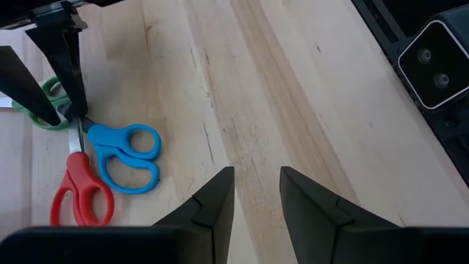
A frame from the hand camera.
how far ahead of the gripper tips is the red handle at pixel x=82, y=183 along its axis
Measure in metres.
0.067 m

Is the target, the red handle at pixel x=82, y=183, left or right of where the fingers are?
Left

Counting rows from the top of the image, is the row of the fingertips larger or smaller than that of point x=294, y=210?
Smaller

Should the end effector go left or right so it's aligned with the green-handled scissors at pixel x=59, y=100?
Left

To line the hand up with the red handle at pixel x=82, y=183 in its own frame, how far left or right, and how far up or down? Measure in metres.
Left by 0.134 m, down by 0.046 m

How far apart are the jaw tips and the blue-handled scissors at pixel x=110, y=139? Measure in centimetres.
14.6 cm

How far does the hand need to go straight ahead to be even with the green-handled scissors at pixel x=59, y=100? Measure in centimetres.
12.9 cm

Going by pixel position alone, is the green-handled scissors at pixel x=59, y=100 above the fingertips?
Yes

